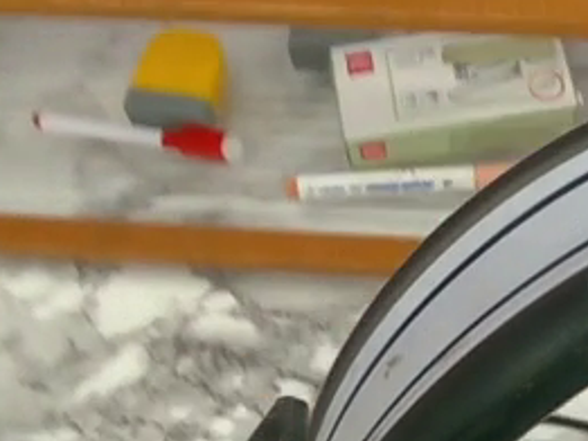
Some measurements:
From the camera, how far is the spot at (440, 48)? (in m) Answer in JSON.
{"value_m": 0.474}
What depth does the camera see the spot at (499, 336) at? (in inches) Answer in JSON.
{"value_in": 3.0}
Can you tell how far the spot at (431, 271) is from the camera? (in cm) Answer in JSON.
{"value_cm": 9.8}
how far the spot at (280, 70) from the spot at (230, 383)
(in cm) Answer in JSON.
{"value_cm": 17.2}
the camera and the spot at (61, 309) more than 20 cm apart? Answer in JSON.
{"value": true}
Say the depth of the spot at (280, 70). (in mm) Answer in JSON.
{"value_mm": 534}
